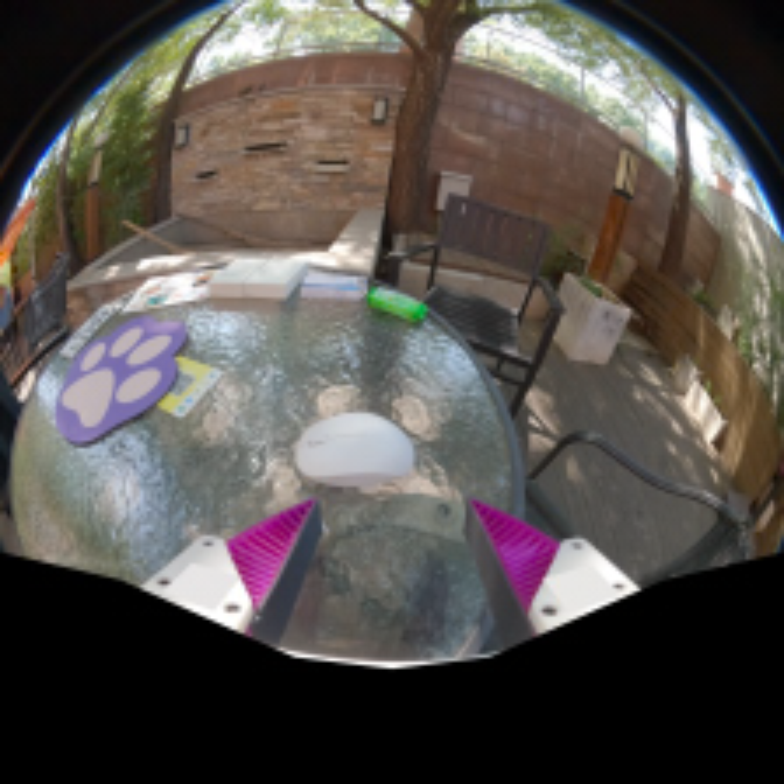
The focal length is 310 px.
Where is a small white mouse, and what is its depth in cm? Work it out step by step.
Location: (344, 449)
Edge pixels: (295, 449), (411, 449)
Span in the image = 411 - 295 = 116 px
Real span ≈ 9.5 cm
Distance from the camera = focal length × real span / span in the image = 310 × 9.5 / 116 = 25.4 cm
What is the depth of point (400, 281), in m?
2.135
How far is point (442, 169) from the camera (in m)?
2.488
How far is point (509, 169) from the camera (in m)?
2.425
